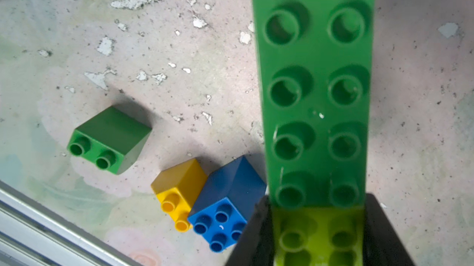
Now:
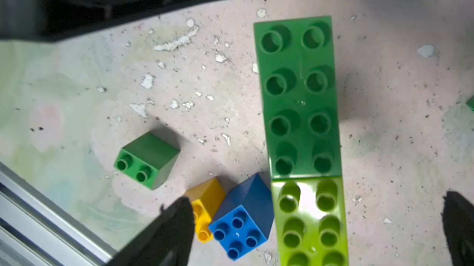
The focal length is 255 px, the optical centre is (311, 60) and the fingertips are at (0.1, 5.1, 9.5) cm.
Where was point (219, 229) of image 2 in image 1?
[201, 223]
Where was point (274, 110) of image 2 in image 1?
[279, 123]
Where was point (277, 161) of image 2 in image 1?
[283, 189]
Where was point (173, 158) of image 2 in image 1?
[143, 138]
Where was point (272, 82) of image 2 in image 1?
[279, 87]
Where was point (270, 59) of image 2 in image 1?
[278, 53]
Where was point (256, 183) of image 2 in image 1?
[243, 168]
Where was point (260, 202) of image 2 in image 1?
[246, 187]
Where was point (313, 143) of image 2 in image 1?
[334, 170]
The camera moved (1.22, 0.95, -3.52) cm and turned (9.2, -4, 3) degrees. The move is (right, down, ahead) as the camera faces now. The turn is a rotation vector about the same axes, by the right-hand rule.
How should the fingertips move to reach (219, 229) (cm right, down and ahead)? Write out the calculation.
In image 1: (201, 223)
Lens distortion: small
With the camera's turn undone = (201, 223) rotated by (-9.2, 4, -3) degrees = (219, 288)
Disparity in y = 288 - 229 = 59 px
Pixels from centre = 288 - 60 = 228 px
Depth = (focal length * move down - pixels from centre * move ahead) / disparity = (255 * 0.95 - 228 * (-3.52)) / 59 = (242.25 - (-802.56)) / 59 = 1044.81 / 59 = 17.7 cm
Right of the camera ~ -6.4 cm
Down from the camera ~ 11.0 cm
Offset = (right, down, depth) - fingertips = (-6.4, 11.0, 17.7) - (0.1, 5.1, 9.5) = (-6.5, 5.9, 8.2) cm
Between the fingers? no
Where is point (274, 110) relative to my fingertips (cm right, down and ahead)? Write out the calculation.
In image 1: (279, 123)
Lens distortion: small
With the camera's turn undone = (279, 123) rotated by (-9.2, 4, -3) degrees = (300, 169)
Disparity in y = 169 - 110 = 59 px
Pixels from centre = 169 - 60 = 109 px
Depth = (focal length * move down - pixels from centre * move ahead) / disparity = (255 * 0.95 - 109 * (-3.52)) / 59 = (242.25 - (-383.68)) / 59 = 625.93 / 59 = 10.6 cm
Right of the camera = (x - centre x) * depth / focal length = (274 - 311) * 10.6 / 255 = -1.5 cm
Down from the camera = (y - centre y) * depth / focal length = (110 - 60) * 10.6 / 255 = 2.1 cm
Offset = (right, down, depth) - fingertips = (-1.5, 2.1, 10.6) - (0.1, 5.1, 9.5) = (-1.6, -3.0, 1.1) cm
Between the fingers? no
